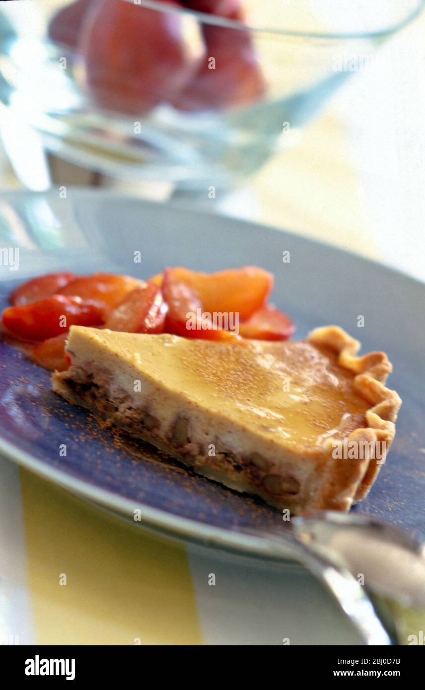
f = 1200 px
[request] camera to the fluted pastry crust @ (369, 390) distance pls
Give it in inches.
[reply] Depth: 15 in.
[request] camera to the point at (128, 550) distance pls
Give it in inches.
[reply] Depth: 13 in.
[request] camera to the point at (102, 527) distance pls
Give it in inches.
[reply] Depth: 13 in.
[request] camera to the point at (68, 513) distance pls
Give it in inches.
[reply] Depth: 13 in.
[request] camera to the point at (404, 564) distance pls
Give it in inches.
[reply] Depth: 12 in.
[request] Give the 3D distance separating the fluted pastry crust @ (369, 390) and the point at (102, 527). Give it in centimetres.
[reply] That's roughly 10 cm.
